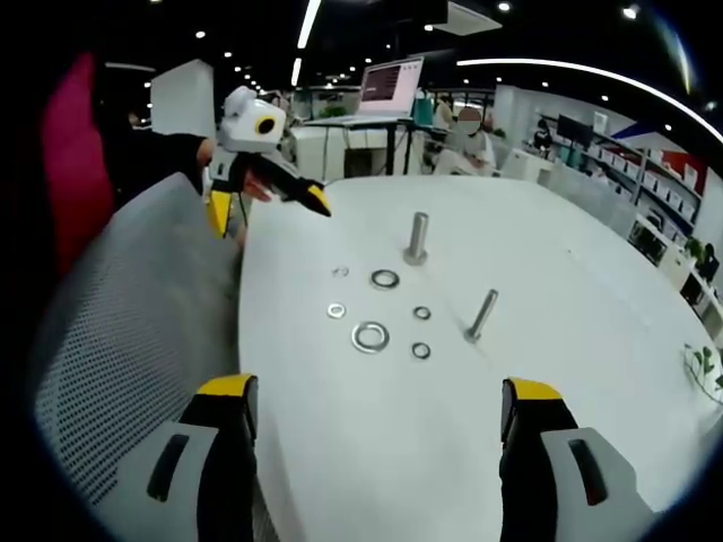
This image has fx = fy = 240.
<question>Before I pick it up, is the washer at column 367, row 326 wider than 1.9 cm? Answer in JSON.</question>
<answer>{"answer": true}</answer>
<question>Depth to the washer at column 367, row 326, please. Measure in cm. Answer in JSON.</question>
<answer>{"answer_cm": 23.4}</answer>
